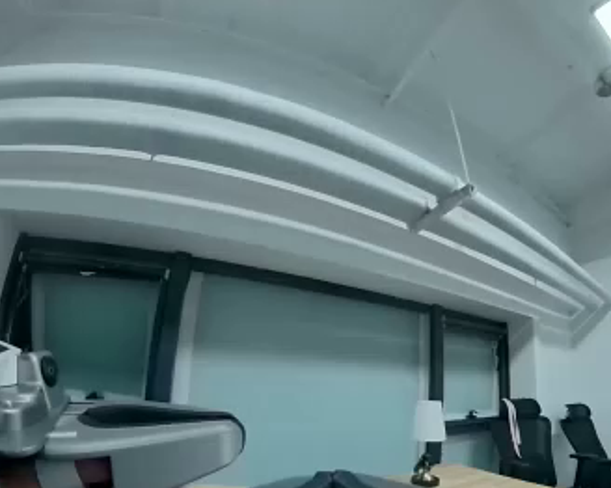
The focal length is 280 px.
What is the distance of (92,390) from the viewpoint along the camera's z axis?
111.1cm

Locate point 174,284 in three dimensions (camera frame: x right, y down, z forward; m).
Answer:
(-0.662, 0.174, 1.374)

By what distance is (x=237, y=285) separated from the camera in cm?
157.3

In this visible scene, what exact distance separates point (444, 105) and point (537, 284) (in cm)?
164.4

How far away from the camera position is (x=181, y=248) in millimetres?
1413

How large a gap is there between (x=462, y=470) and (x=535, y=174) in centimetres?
292.2

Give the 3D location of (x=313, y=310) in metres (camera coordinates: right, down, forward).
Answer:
(0.048, 0.390, 1.662)

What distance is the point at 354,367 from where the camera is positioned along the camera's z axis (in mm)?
1588

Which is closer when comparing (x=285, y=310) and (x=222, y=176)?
(x=222, y=176)

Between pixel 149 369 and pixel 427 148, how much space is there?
224.0 cm

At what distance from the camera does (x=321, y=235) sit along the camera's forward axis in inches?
58.38

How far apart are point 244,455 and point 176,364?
0.602 meters

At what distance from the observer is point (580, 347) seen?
2050 mm

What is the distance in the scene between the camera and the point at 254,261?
151.4 centimetres

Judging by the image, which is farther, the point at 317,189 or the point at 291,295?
the point at 291,295

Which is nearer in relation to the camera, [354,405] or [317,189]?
[317,189]

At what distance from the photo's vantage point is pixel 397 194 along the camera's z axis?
4.226 ft

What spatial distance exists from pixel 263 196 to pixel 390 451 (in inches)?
66.65

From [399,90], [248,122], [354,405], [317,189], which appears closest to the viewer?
[248,122]

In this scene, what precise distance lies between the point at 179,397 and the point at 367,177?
1374 mm

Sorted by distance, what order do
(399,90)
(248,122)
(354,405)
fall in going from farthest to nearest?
(399,90)
(354,405)
(248,122)

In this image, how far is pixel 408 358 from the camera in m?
1.746

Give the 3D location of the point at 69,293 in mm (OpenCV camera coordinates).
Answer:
(-1247, 172, 1281)
